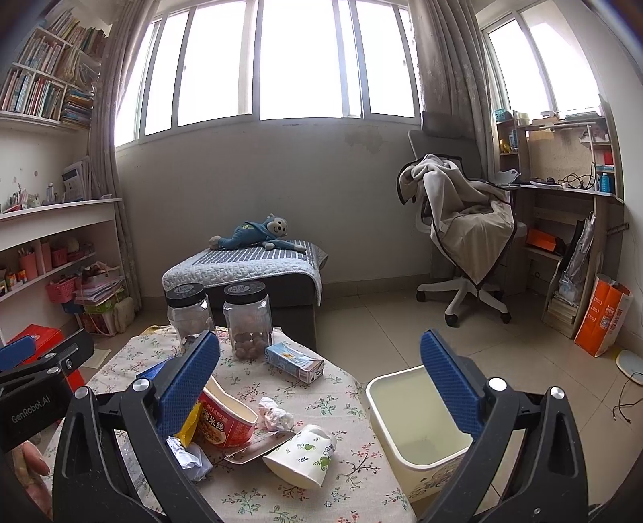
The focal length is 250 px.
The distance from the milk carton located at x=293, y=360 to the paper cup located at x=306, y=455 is twenty-three centimetres.
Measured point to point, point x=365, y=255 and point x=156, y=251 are one hundred twenty-nine centimetres apart.
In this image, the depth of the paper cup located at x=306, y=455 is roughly twenty-four centimetres.
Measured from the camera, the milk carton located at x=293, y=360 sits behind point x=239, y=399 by eight centimetres.
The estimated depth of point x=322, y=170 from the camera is one hundred thirty-one centimetres.
